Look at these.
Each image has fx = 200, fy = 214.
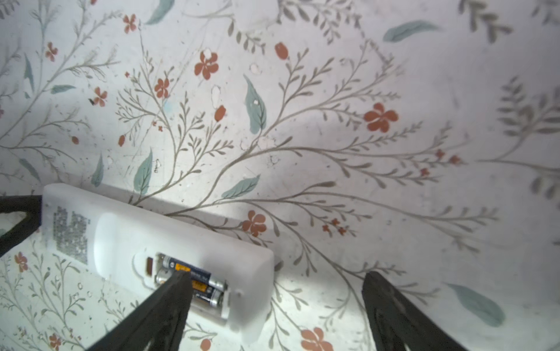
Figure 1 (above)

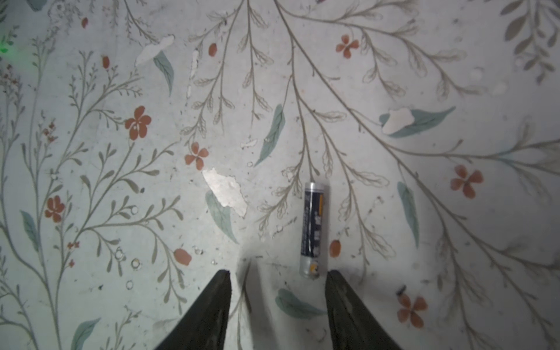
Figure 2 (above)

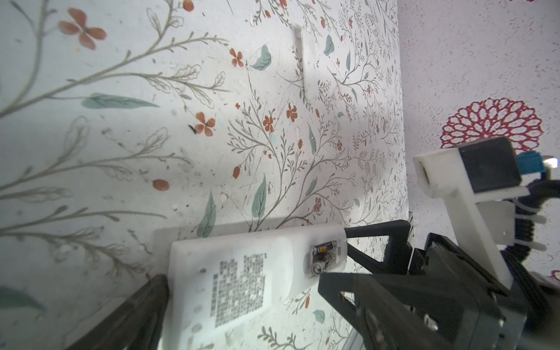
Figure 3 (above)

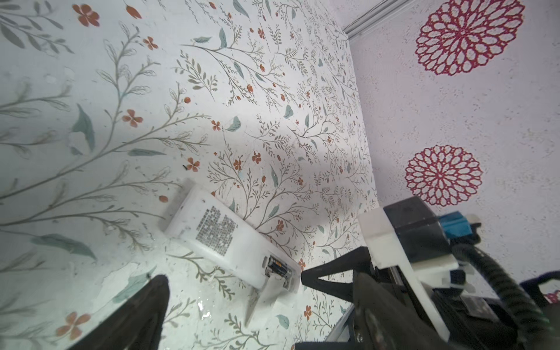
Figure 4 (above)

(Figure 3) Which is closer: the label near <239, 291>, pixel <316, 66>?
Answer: The label near <239, 291>.
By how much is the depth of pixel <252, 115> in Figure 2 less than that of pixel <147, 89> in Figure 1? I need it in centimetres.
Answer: 2.1 cm.
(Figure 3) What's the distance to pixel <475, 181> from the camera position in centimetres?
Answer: 13.0 cm.
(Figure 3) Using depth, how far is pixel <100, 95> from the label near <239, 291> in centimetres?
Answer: 11.5 cm.
